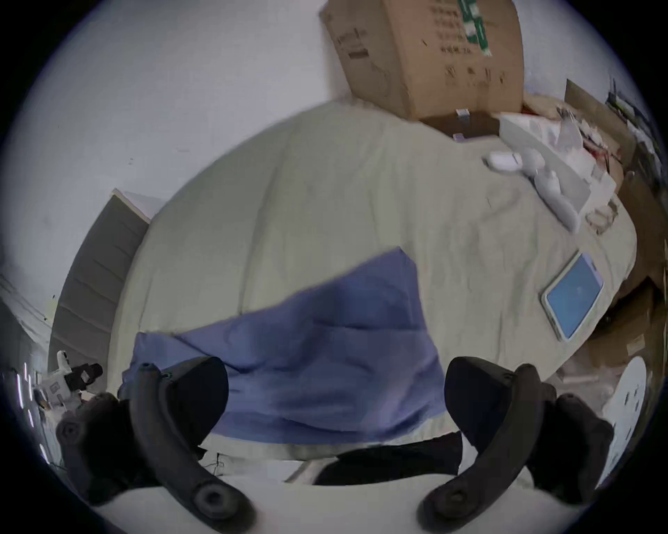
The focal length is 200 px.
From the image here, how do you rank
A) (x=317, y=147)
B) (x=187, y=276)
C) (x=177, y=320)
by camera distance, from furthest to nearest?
(x=317, y=147) → (x=187, y=276) → (x=177, y=320)

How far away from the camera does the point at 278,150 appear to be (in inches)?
25.23

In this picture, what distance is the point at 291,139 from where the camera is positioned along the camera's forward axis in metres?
0.666

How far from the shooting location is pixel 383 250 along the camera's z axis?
0.275 meters

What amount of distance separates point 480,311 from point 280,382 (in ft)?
0.859

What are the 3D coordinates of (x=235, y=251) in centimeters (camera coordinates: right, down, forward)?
(-21.2, -3.4, 39.1)

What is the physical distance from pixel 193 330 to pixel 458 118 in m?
0.865

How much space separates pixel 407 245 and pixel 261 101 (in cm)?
100.5

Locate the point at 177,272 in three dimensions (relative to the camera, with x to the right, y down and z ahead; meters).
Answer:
(-0.454, 0.015, 0.457)

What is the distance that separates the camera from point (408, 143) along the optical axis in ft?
1.350

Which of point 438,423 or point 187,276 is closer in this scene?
point 438,423

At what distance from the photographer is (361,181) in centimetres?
37.3

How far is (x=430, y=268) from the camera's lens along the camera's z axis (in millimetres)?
239

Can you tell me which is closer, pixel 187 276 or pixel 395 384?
pixel 395 384

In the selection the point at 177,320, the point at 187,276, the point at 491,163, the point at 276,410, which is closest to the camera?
the point at 276,410

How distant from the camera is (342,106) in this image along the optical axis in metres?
0.724

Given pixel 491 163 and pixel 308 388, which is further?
pixel 491 163

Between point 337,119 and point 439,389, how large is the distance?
873 mm

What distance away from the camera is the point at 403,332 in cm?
21.1

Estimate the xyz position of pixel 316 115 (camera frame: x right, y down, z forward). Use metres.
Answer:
(-0.086, -0.728, 0.763)

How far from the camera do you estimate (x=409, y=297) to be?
0.230 metres

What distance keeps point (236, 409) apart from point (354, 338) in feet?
0.668

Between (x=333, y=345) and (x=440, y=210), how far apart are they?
0.257 meters
